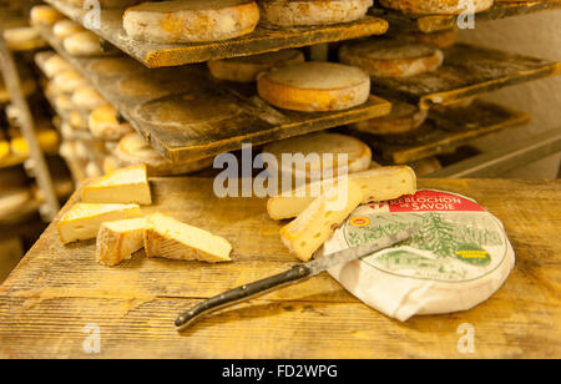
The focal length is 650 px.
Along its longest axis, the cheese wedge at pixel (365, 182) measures 12.5 cm.
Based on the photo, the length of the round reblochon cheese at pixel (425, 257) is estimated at 13.5 cm.
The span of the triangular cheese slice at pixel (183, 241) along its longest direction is 6.7 cm.
